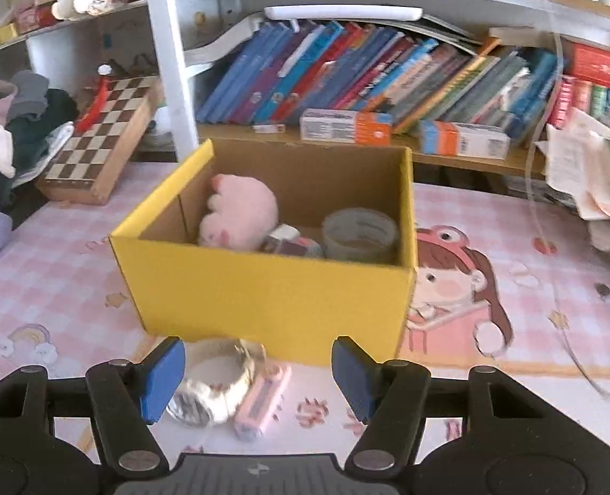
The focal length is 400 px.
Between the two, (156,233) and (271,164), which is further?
(271,164)

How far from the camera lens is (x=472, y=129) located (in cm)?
58.1

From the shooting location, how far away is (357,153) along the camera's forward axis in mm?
431

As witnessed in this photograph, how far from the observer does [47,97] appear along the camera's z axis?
648 mm

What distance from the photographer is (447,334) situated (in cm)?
36.0

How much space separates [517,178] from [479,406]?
619mm

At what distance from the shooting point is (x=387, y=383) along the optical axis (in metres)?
0.094

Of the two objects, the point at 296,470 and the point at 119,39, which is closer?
the point at 296,470

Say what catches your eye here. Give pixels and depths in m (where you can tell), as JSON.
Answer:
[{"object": "plush toy", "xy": [240, 212], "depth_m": 0.425}, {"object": "watch", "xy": [211, 386]}, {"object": "table", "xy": [56, 279], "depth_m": 0.432}, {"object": "box", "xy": [270, 290], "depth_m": 0.287}]

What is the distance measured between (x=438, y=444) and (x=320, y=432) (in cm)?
9.4

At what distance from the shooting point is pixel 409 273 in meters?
0.255

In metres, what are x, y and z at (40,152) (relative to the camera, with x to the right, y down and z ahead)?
(-0.472, -0.175, 0.591)

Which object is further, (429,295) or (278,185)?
(278,185)

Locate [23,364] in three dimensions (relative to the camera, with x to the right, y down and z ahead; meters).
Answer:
(-0.286, 0.122, 0.323)

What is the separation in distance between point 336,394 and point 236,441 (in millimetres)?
89

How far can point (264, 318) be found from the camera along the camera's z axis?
0.309 metres

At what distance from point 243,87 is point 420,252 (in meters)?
0.430

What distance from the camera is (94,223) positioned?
531 millimetres
